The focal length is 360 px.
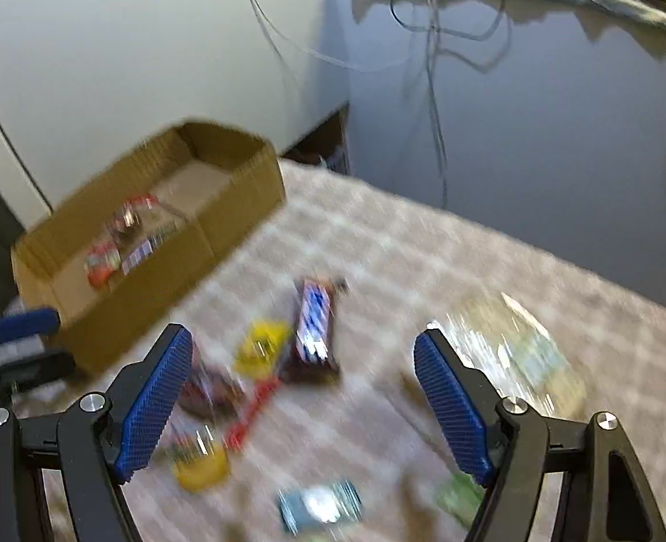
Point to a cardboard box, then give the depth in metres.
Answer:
(241,214), 0.298 metres

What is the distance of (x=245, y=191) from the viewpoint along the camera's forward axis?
0.947 ft

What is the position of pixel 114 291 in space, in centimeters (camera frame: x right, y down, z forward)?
(-15.2, 1.8, 21.6)

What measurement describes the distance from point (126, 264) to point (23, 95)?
0.748 feet

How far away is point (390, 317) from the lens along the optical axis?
0.25 metres

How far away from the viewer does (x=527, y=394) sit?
0.17m

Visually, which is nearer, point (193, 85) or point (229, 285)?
point (229, 285)

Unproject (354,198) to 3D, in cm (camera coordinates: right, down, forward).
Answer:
(2.1, -6.8, 33.2)

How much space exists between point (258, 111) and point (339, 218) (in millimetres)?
336

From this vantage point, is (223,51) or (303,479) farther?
(223,51)

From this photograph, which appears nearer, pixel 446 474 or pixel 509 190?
pixel 446 474

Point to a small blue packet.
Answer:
(321, 502)

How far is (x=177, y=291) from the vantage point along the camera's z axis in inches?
10.84

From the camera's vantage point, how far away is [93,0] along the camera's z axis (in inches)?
9.47

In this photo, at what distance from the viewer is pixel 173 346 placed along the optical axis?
0.324 ft

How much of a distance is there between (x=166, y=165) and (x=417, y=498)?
41.3 centimetres

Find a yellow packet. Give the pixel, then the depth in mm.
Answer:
[264,335], 245 mm

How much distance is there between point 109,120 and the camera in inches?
13.34

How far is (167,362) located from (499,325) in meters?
0.18

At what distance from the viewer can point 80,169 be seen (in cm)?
33.4

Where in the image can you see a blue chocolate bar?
(315,324)
